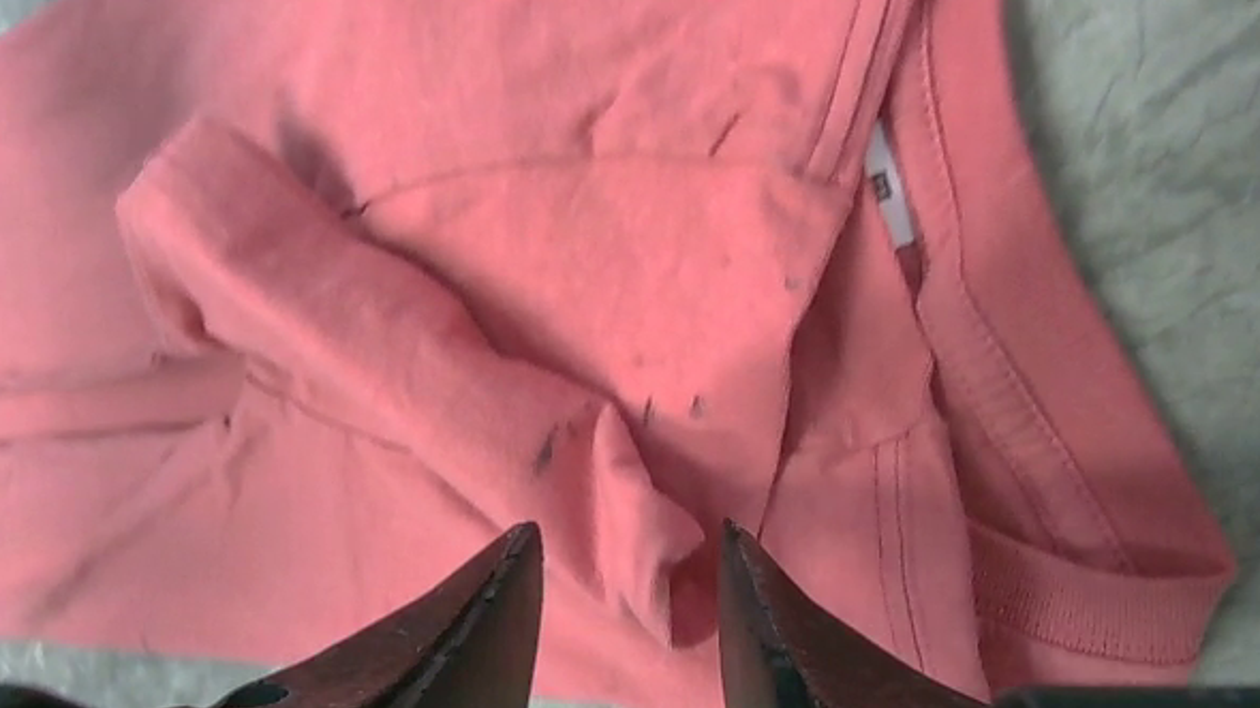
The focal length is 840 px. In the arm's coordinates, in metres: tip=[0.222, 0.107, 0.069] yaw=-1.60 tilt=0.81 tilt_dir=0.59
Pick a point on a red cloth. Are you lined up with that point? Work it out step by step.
Red cloth: at (379, 249)
Where the gripper would land, going straight down: (734, 487)
Offset right in the picture: about -0.101 m
Offset up in the picture: about 0.050 m
Picture right, in the arm's axes = (cos(yaw), sin(yaw)) = (cos(-1.60), sin(-1.60)) = (-0.029, -1.000)
Picture up, in the arm's axes = (-sin(yaw), cos(yaw)) = (1.000, -0.029)
Move = offset right * picture right + offset up * picture up = -0.101 * (-0.029, -1.000) + 0.050 * (1.000, -0.029) = (0.053, 0.100) m
New position = tip + move = (0.222, 0.107) + (0.053, 0.100) = (0.275, 0.207) m
Distance to move = sqrt(0.053^2 + 0.100^2) = 0.113 m
Lined up (within 0.02 m)? 0.113 >= 0.02, so no
